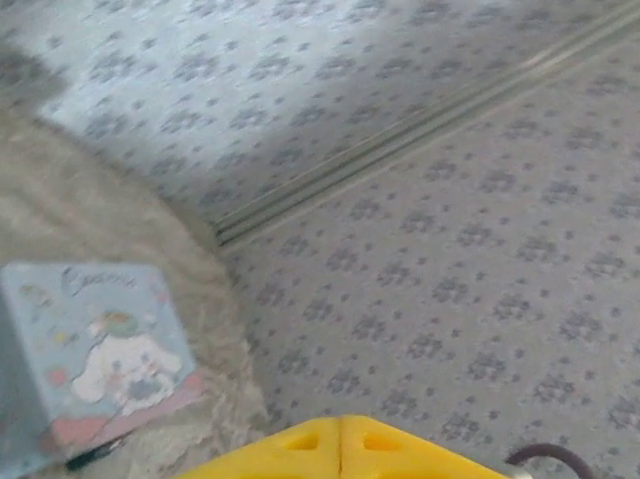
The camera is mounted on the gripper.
Relative to the camera, the light-blue cartoon-printed tin box near (63, 368) sits at a depth of 13.3 inches.
In the comparison between the surface at (161, 81) and the surface at (39, 295), the closer to the camera is the surface at (39, 295).
Along the camera's viewing axis, the surface at (420, 16) is 25.1 inches out.
